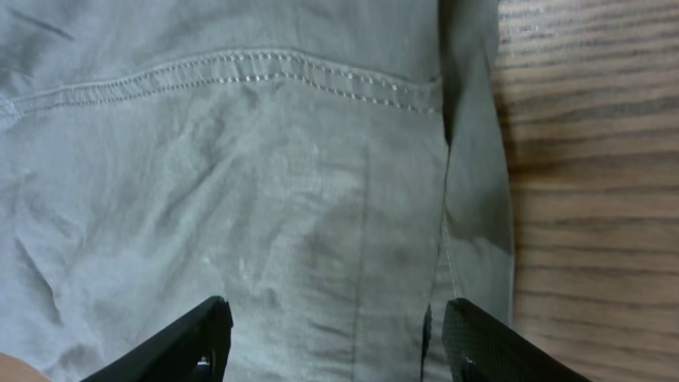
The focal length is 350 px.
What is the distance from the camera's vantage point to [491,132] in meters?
0.12

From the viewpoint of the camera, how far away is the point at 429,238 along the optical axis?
14.3 cm

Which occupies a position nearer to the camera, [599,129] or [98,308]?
[599,129]

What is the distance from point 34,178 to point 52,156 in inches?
1.30

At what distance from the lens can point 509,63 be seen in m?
0.12

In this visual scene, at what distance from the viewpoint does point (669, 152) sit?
0.10 metres

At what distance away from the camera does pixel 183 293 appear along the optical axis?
0.22 m

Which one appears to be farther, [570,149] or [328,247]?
[328,247]

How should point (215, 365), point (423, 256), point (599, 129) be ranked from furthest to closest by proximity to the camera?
point (423, 256)
point (599, 129)
point (215, 365)

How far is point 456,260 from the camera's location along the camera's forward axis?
0.14 m

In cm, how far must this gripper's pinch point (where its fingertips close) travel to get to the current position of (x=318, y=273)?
7.5

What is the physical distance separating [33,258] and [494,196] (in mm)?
346

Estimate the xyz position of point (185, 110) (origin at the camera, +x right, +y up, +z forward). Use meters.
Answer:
(-0.080, 0.041, 0.181)

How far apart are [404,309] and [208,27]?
16.0cm

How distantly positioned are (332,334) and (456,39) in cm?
14.5

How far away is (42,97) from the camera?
23.2 centimetres

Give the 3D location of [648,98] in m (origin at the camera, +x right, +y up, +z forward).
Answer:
(0.095, 0.028, 0.103)

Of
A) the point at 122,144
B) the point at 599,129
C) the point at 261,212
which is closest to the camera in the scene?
the point at 599,129

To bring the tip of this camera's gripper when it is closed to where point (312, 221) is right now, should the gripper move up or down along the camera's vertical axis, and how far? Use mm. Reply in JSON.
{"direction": "up", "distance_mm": 20}

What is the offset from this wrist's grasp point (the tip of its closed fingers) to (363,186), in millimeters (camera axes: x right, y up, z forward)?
(12, 36, 55)

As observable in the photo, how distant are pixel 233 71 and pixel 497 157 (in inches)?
4.78

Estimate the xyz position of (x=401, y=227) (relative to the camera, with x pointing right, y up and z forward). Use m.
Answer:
(0.028, -0.016, 0.147)

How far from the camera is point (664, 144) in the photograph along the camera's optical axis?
104 millimetres

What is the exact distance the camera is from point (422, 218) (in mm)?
142

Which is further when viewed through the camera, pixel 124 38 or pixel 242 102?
pixel 124 38

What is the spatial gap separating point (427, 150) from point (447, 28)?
0.04 metres

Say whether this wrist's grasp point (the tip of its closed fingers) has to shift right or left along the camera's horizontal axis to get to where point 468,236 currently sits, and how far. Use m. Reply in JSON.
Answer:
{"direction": "right", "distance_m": 0.052}
